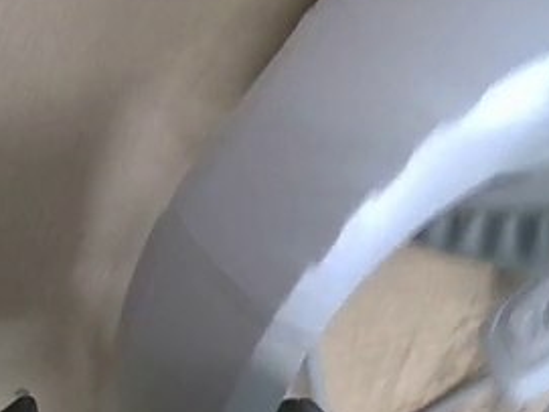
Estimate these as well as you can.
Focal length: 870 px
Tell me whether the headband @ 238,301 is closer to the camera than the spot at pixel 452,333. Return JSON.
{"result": true}
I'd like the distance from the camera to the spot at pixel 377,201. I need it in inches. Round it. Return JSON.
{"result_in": 5}
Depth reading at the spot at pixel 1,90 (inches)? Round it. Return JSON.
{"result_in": 6}
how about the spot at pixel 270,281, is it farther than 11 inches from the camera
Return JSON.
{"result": false}
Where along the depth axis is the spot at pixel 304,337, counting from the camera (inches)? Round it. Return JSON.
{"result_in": 5}
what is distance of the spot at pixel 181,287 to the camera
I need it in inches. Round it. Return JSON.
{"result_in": 5}
